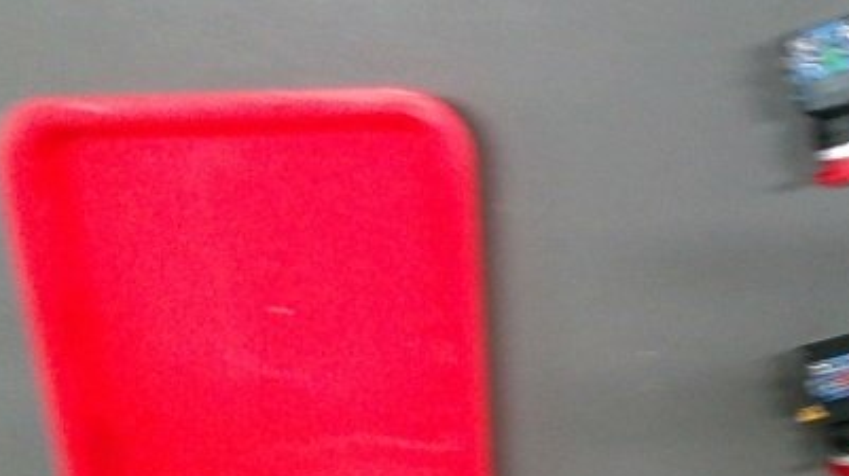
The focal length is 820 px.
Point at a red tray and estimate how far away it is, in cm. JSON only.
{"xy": [257, 343], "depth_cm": 48.9}
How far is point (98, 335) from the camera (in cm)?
50.0
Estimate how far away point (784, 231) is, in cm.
43.7
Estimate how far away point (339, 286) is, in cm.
47.3
